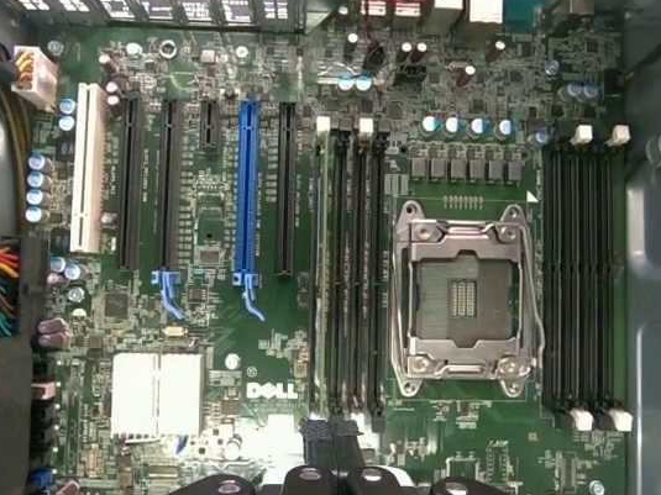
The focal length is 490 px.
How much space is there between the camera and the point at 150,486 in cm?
24.7

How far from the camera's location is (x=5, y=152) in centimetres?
24.1

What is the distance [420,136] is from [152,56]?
153 millimetres

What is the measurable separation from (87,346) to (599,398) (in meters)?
0.274

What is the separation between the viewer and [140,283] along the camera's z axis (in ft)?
0.831

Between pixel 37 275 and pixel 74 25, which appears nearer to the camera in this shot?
pixel 37 275

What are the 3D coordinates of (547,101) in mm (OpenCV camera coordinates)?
(122, -82, 278)

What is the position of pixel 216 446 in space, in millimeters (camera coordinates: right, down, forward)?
(-60, 105, 250)

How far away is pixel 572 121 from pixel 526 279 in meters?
0.093

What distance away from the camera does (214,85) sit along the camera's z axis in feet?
0.865

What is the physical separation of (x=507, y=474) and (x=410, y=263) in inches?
4.93

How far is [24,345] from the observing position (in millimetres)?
217

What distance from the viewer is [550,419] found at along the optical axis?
0.266 meters

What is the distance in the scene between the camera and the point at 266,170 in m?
0.263

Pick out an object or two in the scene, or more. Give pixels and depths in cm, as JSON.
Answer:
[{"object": "thin green strip", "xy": [320, 274], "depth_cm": 25.9}]

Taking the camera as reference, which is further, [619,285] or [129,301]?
[619,285]

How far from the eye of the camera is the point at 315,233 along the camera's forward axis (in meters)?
0.262
